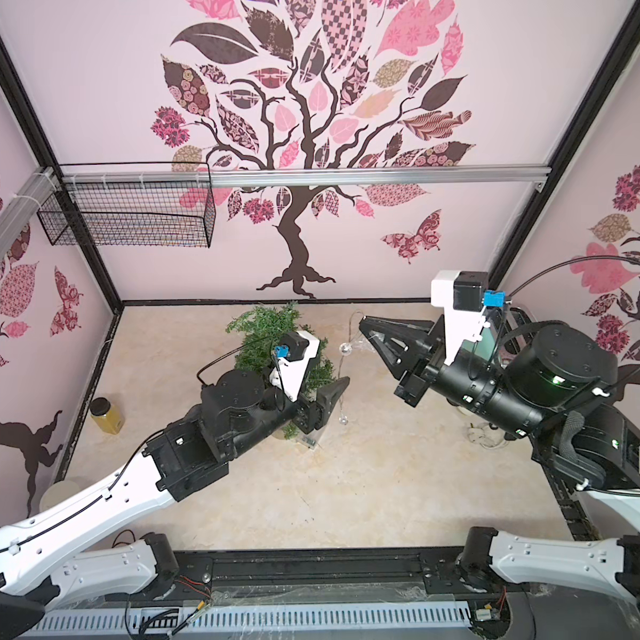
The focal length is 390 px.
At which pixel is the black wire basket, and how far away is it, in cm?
(127, 205), 97.1 cm
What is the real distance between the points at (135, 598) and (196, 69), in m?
1.04
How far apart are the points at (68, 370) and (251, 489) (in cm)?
56.9
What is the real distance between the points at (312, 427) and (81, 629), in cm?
59.8
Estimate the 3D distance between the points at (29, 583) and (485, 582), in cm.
66.6
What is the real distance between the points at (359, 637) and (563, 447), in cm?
55.7
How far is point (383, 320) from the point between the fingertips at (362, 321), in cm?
2.6
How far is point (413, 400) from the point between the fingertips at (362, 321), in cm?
10.9
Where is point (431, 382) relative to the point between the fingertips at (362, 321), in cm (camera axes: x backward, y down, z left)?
7.2, 6.5, -5.5
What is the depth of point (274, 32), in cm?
74.1
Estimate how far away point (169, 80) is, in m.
0.80
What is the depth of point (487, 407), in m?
0.40
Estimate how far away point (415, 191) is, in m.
1.02
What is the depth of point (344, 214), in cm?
106.7
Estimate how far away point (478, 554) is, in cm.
65.4
